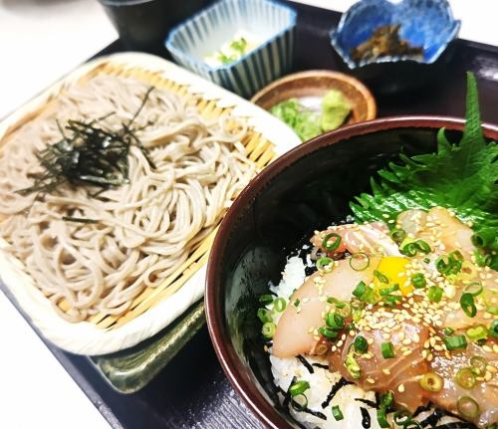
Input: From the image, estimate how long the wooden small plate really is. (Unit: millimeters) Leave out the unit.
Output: 85
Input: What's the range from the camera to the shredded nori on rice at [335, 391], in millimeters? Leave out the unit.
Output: 337
